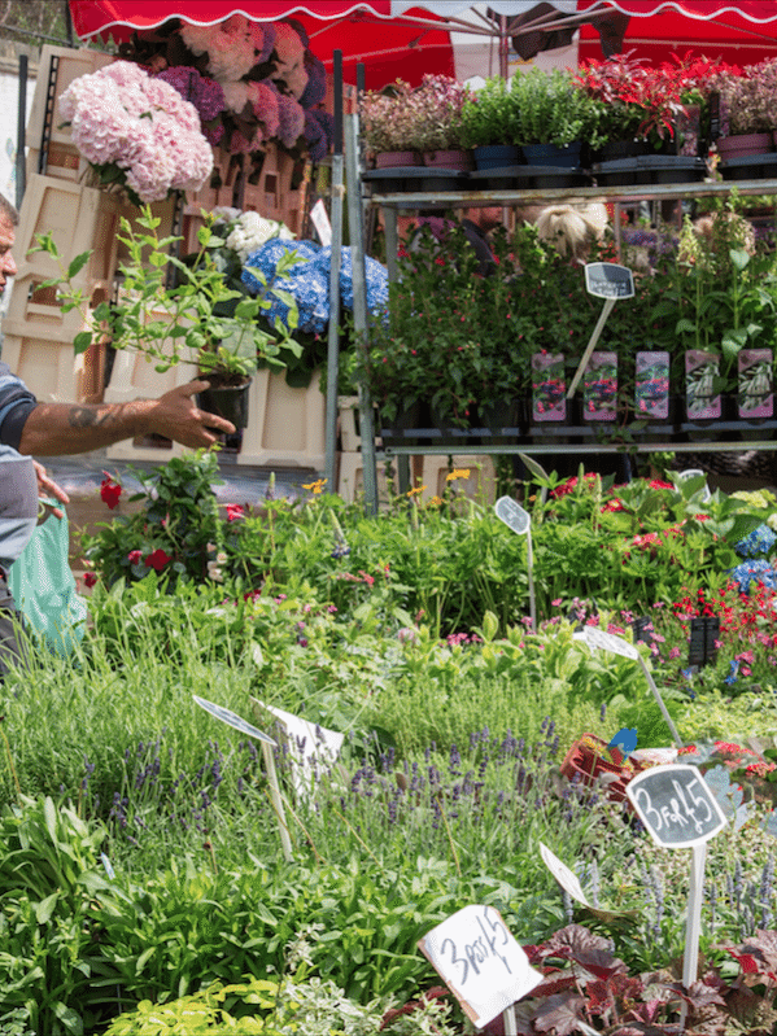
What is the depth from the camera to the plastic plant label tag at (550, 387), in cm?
497.3
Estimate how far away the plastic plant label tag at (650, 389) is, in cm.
487.1
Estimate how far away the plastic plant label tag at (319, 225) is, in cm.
606.2
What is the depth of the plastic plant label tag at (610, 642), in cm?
268.8
